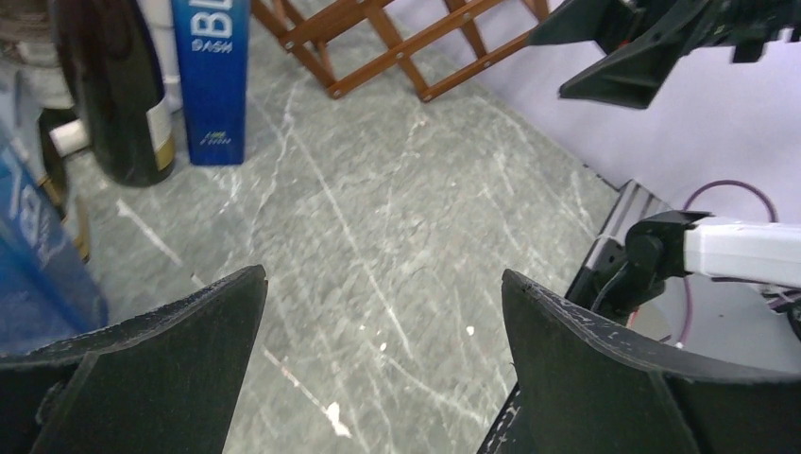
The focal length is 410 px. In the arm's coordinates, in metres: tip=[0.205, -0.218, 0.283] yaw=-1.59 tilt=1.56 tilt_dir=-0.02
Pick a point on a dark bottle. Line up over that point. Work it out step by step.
Dark bottle: at (101, 35)
Going straight down, the gripper lands at: (294, 433)
Gap right in the picture ≈ -0.202 m
Gap up in the picture ≈ 0.217 m
Picture right, in the arm's axes = (cos(yaw), sin(yaw)) = (cos(-1.59), sin(-1.59)) = (-0.019, -1.000)
Picture up, in the arm's axes = (-sin(yaw), cos(yaw)) = (1.000, -0.019)
Move = gap right * picture right + gap up * picture up = -0.202 * (-0.019, -1.000) + 0.217 * (1.000, -0.019) = (0.221, 0.198) m
Target = tip + move = (0.205, -0.218) + (0.221, 0.198) = (0.426, -0.020) m
Length of the move = sqrt(0.221^2 + 0.198^2) = 0.297 m
Already lined up (within 0.02 m)? 0.297 >= 0.02, so no
